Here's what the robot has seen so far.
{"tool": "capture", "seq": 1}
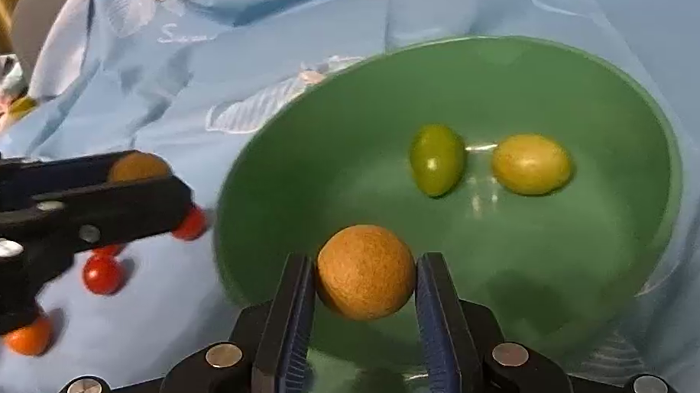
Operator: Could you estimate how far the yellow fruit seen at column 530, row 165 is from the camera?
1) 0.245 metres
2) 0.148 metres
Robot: 1
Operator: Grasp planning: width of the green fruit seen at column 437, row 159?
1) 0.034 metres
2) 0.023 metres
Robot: 1
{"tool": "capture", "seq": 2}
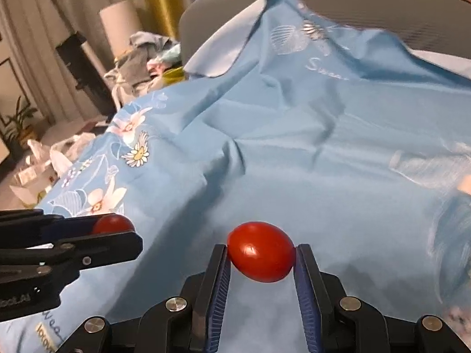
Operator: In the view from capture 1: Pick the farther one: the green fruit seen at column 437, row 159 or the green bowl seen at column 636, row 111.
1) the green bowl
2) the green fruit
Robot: 2
